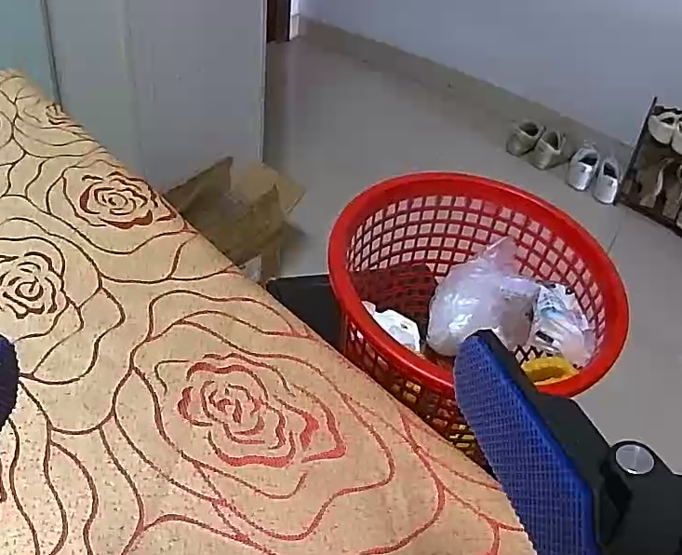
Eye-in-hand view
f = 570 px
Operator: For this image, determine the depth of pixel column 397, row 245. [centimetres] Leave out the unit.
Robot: 45
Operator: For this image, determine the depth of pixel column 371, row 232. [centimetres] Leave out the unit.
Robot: 42
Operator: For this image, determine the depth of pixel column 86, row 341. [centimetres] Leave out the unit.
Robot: 28
